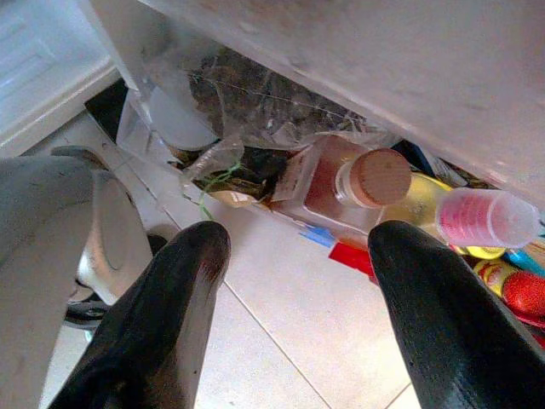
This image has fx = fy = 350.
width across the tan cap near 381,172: 0.034 m
